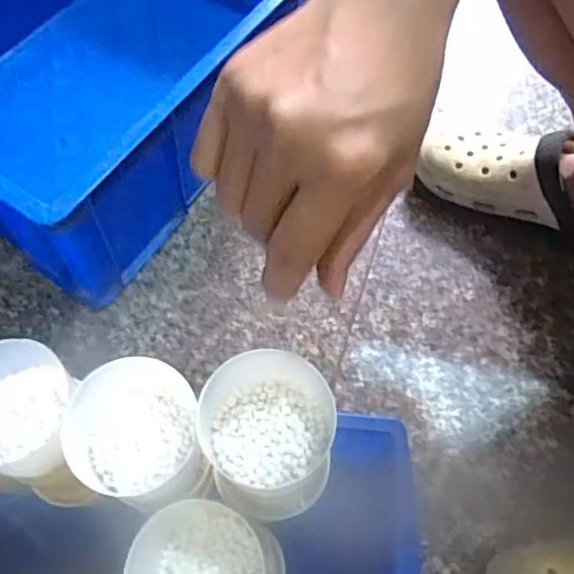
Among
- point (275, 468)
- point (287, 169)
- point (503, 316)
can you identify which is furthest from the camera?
point (503, 316)

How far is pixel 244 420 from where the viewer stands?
31.2 cm

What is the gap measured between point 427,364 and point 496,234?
0.163m

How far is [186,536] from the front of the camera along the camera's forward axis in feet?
1.093

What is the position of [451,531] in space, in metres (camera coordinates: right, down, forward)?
(0.131, 0.194, 0.509)

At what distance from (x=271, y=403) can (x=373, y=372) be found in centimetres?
26.1

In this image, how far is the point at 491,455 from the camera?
53.1 cm

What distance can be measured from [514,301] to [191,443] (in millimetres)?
395

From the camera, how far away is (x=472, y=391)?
1.822ft

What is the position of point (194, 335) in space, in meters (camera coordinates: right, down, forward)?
(-0.087, 0.044, 0.564)

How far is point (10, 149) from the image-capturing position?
2.026 feet

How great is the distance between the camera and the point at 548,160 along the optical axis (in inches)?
22.96

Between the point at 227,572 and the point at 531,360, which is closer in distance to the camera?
the point at 227,572

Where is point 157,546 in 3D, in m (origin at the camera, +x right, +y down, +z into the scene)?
(-0.070, 0.138, 0.332)

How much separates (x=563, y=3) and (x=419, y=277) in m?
0.316

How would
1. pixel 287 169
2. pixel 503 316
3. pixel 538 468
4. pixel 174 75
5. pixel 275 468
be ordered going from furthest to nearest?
1. pixel 174 75
2. pixel 503 316
3. pixel 538 468
4. pixel 275 468
5. pixel 287 169

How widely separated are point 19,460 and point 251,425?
0.128 metres

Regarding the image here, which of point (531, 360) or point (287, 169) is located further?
point (531, 360)

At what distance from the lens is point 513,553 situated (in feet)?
1.523

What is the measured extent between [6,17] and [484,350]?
651 mm

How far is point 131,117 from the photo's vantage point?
26.08 inches

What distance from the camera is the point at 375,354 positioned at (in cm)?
57.2

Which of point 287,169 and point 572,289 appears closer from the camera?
point 287,169
